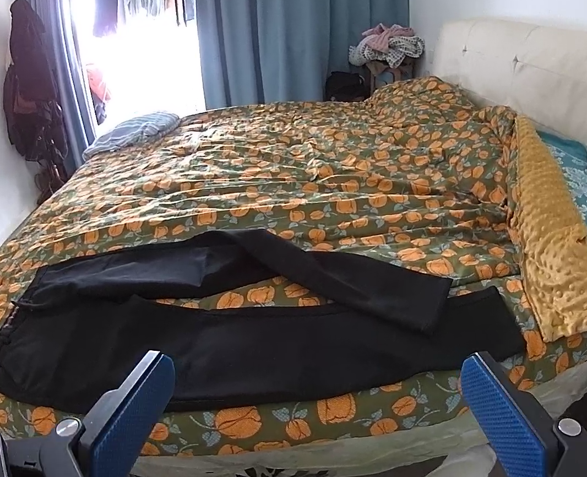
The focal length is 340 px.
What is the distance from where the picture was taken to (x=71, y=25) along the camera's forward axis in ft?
7.040

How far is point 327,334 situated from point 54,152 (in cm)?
275.2

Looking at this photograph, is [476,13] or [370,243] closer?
[370,243]

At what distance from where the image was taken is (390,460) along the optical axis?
1.435 feet

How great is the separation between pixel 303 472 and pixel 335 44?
273.7 centimetres

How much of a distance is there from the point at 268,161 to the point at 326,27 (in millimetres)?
1794

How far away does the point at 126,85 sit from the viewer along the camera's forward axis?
9.532 ft

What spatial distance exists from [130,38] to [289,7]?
1.684 m

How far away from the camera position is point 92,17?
241.0 centimetres

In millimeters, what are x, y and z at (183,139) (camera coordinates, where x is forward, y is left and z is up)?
(1399, 490, 440)

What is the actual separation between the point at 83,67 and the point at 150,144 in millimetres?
2106

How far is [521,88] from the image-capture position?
2.942 ft

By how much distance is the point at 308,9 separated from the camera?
205.7 centimetres

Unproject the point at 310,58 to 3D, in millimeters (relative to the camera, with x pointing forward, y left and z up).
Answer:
(2273, -110, 1343)

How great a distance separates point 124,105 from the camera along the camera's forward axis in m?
3.020

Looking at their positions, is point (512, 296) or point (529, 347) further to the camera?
point (512, 296)

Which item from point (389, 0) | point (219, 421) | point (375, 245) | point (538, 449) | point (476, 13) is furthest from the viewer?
point (389, 0)

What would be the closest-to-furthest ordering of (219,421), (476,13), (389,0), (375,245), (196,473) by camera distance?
(219,421) → (196,473) → (375,245) → (476,13) → (389,0)

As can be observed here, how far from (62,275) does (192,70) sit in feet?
8.747

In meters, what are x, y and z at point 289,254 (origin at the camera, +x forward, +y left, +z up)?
(0.573, 0.006, -0.027)

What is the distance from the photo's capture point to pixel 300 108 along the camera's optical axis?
1.722 meters

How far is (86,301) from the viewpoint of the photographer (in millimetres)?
525

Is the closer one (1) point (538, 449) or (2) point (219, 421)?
(1) point (538, 449)
